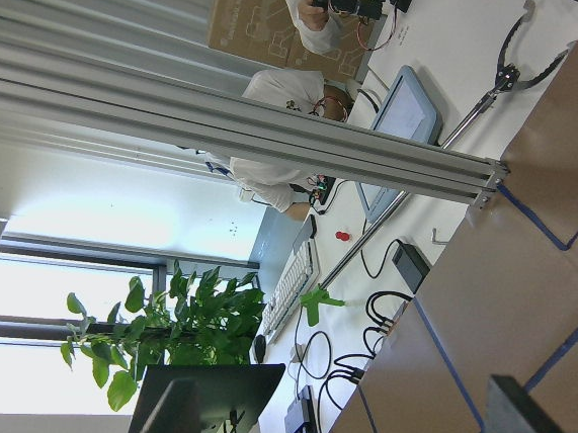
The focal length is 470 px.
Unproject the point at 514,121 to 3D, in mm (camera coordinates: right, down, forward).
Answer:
(353, -148, 716)

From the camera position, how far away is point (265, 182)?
5.542 ft

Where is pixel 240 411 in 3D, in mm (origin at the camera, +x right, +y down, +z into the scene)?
(-122, 493, 1192)

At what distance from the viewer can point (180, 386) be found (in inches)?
5.49

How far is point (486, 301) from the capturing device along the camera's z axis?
24.46 inches

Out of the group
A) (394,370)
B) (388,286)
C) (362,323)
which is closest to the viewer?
(394,370)

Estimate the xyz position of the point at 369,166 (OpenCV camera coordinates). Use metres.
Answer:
(0.099, -0.061, 0.568)

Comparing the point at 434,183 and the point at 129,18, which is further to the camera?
the point at 129,18

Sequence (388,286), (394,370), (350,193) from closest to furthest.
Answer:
1. (394,370)
2. (388,286)
3. (350,193)

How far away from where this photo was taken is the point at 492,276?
617mm

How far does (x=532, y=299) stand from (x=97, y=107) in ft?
1.754

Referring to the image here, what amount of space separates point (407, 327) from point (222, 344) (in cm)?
233.1

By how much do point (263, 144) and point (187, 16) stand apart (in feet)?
9.546

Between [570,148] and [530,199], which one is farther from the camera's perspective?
[530,199]

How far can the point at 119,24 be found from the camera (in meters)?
3.090

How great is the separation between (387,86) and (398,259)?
1.467 feet

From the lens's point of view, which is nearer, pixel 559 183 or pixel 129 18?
pixel 559 183

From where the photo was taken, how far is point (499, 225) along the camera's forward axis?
61.8cm

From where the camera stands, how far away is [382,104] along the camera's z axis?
1.054m

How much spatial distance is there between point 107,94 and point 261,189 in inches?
49.12

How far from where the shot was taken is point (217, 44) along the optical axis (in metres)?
2.750

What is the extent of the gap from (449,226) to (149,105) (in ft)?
1.844

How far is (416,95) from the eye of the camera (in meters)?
0.931
